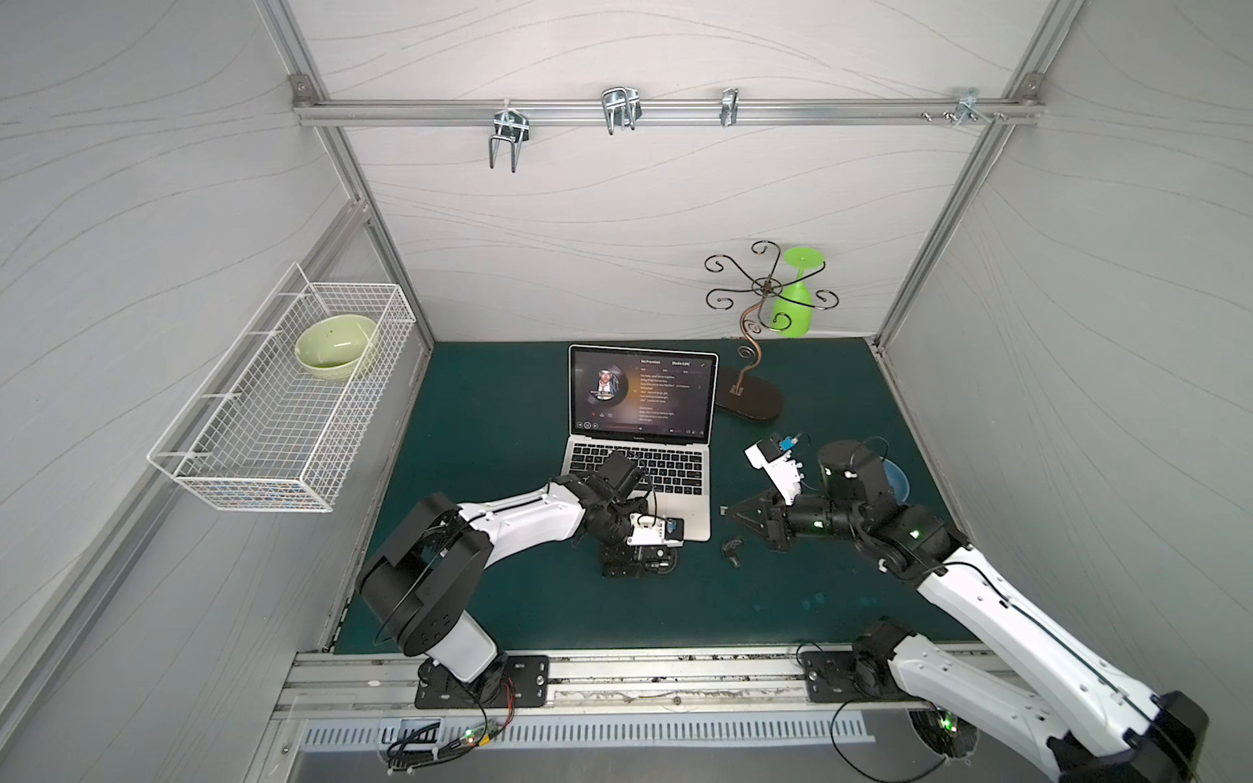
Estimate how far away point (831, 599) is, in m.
0.837
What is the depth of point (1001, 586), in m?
0.483
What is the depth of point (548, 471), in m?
0.991
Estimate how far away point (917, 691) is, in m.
0.606
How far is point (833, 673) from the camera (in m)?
0.758
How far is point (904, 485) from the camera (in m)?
0.939
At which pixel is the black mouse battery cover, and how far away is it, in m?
(729, 547), 0.895 m
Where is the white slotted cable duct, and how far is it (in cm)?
(667, 730), 71.7 cm
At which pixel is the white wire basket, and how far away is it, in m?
(322, 358), 0.720 m
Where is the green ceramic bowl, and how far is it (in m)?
(331, 347), 0.749 m
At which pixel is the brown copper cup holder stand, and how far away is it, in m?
(761, 295), 0.884 m
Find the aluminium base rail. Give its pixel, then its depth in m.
(755, 682), 0.766 m
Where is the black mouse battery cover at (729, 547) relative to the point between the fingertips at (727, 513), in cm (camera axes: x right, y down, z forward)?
3.7, 11.1, 18.1
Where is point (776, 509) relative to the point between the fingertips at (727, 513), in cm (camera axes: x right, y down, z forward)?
4.5, -3.1, -9.5
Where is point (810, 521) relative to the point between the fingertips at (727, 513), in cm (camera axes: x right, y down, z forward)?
9.0, -1.6, -9.4
